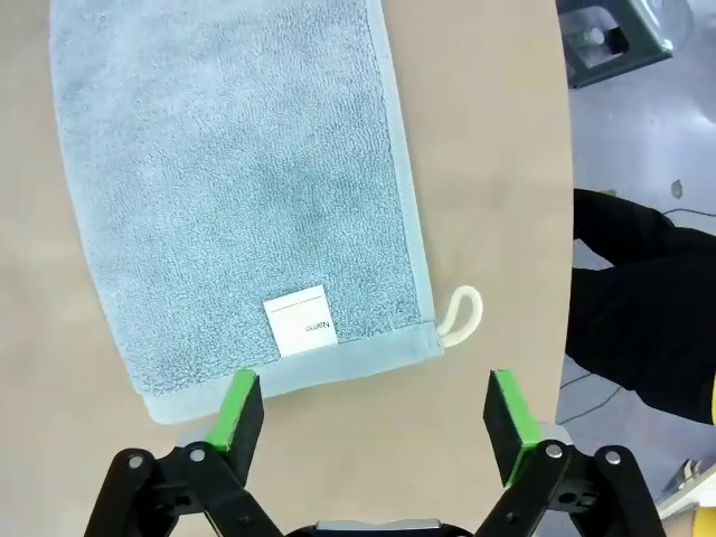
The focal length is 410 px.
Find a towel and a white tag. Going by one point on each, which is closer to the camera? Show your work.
Towel: pixel (232, 137), depth: about 17.9 cm
White tag: pixel (299, 316), depth: about 20.9 cm
Comparison: 17.9 < 20.9
Closer: towel
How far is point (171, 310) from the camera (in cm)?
19.7
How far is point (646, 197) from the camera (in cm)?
116.4
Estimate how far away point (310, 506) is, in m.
0.249
